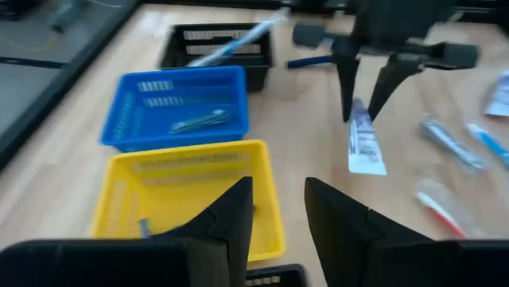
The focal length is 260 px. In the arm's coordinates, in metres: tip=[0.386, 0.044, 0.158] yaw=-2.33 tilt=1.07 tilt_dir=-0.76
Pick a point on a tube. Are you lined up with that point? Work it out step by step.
Tube: at (366, 147)
Spot straight below the gripper: (271, 269)
Error right in the image ≈ 0.104 m
Error up in the image ≈ 0.119 m
Image right, in the arm's axes = (cos(yaw), sin(yaw)) = (cos(-2.33), sin(-2.33)) = (-0.688, -0.725)
Image up, in the arm's axes = (-sin(yaw), cos(yaw)) = (0.725, -0.688)
Move = error right · image right + error up · image up = 0.104 · (-0.688, -0.725) + 0.119 · (0.725, -0.688) = (0.015, -0.157) m
Target = tip + move = (0.386, 0.044) + (0.015, -0.157) = (0.401, -0.113) m
Length of the move = √(0.015² + (-0.157)²) = 0.158 m
Lined up (within 0.02 m)? 0.158 ≥ 0.02, so no
